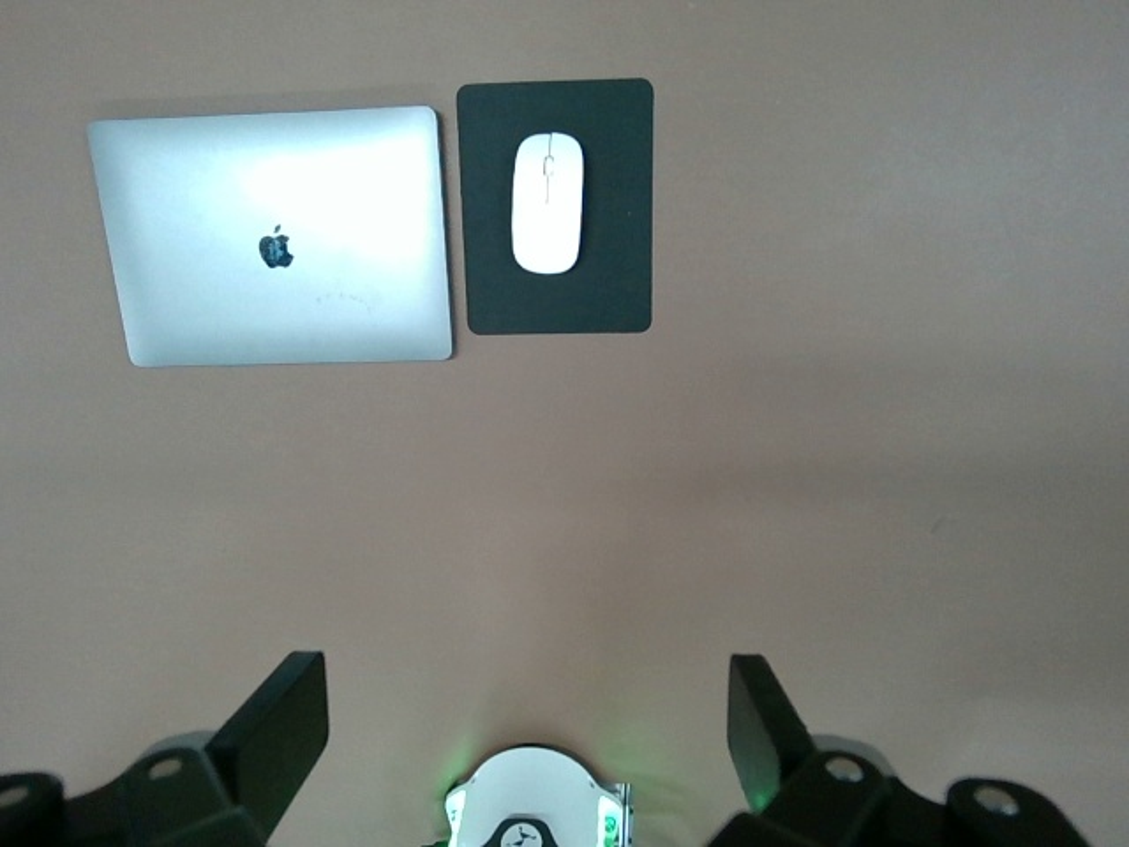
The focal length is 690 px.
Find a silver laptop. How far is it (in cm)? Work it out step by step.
Position in the image: (272, 237)
Opposite edges: (109, 247), (443, 232)
Apparent size = √((443 - 109)² + (247 - 232)²) = 334 px
Real size ≈ 30.4 cm
Distance from the camera = focal length × real size / apparent size = 690 × 30.4 / 334 = 62.8 cm
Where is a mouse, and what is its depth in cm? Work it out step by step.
Position in the image: (551, 157)
Opposite edges: (547, 133), (547, 274)
Apparent size = 274 - 133 = 141 px
Real size ≈ 11.3 cm
Distance from the camera = focal length × real size / apparent size = 690 × 11.3 / 141 = 55.3 cm
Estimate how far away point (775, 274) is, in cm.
59.2
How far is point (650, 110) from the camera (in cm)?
56.2
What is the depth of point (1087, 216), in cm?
57.0
